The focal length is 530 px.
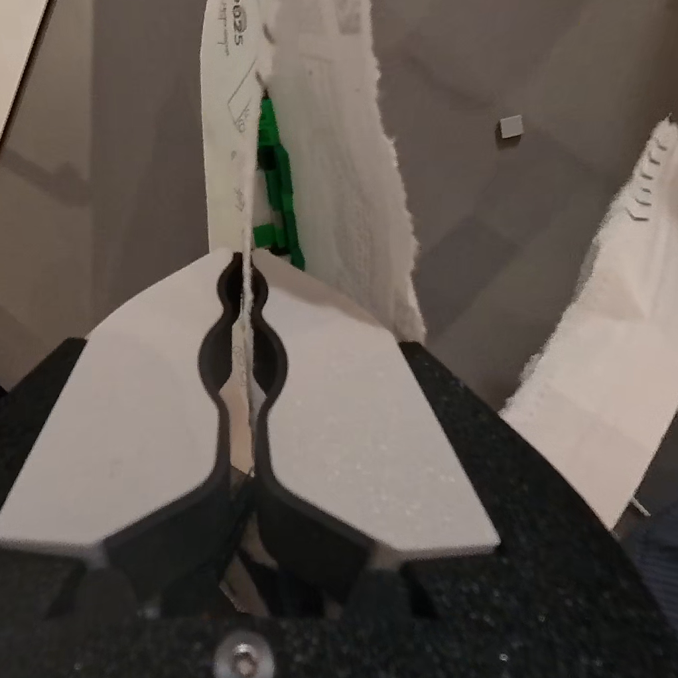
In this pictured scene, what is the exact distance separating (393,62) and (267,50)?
0.16 meters

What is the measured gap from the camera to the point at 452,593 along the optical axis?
65 mm

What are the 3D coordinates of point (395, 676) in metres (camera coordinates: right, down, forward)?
(0.004, 0.030, 0.054)

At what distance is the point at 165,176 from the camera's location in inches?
9.95

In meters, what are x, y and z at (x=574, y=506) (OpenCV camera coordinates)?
(0.028, 0.021, 0.077)

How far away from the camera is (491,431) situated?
86mm

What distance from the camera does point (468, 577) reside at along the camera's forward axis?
0.221ft

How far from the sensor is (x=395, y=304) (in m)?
0.11

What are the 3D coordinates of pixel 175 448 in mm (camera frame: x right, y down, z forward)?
(-24, 15, 74)

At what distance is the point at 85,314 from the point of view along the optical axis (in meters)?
0.28

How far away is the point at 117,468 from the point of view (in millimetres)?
70

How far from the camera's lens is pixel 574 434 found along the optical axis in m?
0.15

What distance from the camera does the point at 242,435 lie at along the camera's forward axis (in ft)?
0.56
